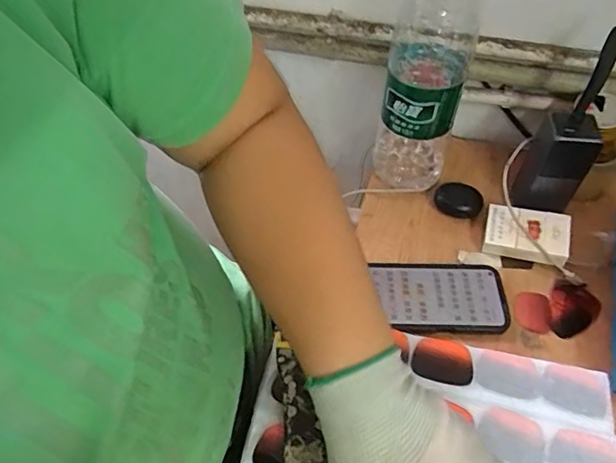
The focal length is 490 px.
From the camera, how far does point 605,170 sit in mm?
609

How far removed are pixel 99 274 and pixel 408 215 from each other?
435 millimetres

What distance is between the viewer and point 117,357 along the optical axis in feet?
0.911

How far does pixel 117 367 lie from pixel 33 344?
0.152 ft

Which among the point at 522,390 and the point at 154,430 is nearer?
the point at 154,430

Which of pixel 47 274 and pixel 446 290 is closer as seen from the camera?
pixel 47 274

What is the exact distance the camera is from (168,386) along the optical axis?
30.9cm

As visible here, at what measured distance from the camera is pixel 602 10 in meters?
0.600

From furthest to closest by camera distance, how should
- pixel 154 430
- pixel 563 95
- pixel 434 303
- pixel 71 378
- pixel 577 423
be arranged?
pixel 563 95 > pixel 434 303 > pixel 577 423 > pixel 154 430 > pixel 71 378

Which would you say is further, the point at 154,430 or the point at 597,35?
the point at 597,35

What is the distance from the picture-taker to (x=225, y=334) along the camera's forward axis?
36.7 centimetres

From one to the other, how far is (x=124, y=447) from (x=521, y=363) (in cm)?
30.6

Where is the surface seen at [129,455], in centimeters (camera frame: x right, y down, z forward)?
(-10.2, 12.9, 28.4)

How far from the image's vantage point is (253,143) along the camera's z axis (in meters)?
0.332

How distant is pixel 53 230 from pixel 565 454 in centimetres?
37.6

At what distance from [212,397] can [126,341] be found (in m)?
0.086

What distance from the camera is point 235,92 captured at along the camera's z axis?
301 millimetres

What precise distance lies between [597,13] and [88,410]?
2.267 ft

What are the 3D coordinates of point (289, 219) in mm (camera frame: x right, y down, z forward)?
(-12, -8, 322)

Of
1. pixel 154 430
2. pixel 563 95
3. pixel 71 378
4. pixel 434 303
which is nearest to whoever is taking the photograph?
pixel 71 378

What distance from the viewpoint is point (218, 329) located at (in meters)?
0.362

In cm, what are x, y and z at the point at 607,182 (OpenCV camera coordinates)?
(37.3, -6.1, 61.6)
